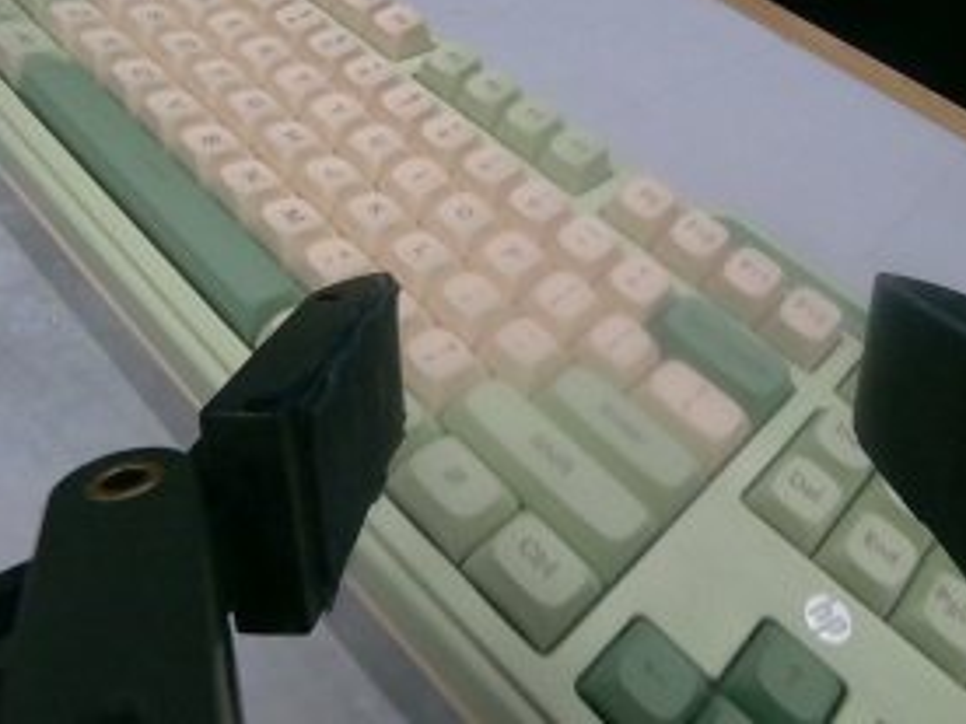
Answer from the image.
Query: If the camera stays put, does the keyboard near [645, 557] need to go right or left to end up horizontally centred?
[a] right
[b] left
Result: [b]
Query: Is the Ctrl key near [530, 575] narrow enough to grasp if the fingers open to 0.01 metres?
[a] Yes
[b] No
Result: [b]
